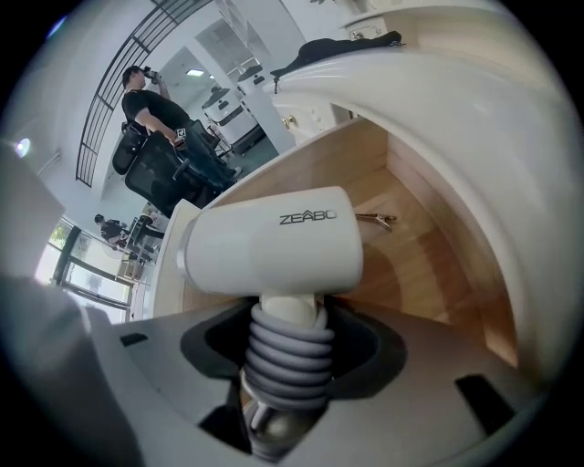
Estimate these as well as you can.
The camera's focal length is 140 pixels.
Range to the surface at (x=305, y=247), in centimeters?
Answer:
I'd estimate 6.4 centimeters.
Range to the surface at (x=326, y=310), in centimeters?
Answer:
I'd estimate 7.8 centimeters.
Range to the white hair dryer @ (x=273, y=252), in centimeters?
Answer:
I'd estimate 6.6 centimeters.
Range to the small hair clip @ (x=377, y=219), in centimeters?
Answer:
I'd estimate 13.4 centimeters.
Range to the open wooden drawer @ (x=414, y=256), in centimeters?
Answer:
I'd estimate 10.5 centimeters.
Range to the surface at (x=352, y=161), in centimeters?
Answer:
I'd estimate 13.6 centimeters.
